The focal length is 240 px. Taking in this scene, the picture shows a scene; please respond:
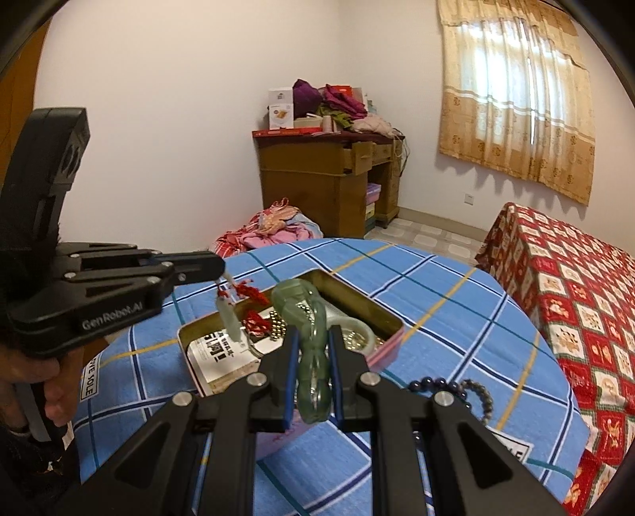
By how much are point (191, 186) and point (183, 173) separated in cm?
8.1

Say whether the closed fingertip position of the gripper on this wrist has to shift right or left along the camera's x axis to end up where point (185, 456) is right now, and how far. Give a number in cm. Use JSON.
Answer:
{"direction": "left", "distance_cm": 3.6}

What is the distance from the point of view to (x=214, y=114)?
0.998 meters

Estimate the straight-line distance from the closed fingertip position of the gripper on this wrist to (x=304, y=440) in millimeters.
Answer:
119

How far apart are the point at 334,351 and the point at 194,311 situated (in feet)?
0.875

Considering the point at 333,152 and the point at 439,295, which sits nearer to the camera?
the point at 439,295

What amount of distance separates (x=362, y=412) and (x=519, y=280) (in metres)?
0.754

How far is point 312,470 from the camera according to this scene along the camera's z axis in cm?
14.8

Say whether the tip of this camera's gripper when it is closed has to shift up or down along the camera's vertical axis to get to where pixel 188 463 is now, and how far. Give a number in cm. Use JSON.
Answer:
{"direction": "down", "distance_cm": 1.8}

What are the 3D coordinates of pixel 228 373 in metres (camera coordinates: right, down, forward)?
(-0.087, 0.109, 0.232)

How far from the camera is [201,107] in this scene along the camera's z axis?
922 millimetres

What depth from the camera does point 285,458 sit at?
0.158m

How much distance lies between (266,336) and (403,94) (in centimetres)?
223.0

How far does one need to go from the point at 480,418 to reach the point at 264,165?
4.955 feet

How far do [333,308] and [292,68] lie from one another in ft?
5.607

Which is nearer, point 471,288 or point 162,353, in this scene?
point 162,353

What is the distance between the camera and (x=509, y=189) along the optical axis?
56.55 inches

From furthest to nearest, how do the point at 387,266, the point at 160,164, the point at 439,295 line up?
the point at 160,164
the point at 387,266
the point at 439,295

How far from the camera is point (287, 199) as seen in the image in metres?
1.292

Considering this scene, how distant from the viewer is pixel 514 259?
1.999 feet

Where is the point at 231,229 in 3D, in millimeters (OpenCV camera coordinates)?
(-466, -249, 1388)

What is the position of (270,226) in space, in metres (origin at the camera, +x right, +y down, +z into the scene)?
(-0.199, -0.223, 1.209)

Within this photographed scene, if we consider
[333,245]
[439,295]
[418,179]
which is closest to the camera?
[439,295]

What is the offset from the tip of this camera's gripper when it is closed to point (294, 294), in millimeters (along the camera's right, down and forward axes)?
(-10, -23, 6)

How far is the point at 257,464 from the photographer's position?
15.1 cm

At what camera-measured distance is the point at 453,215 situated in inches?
74.71
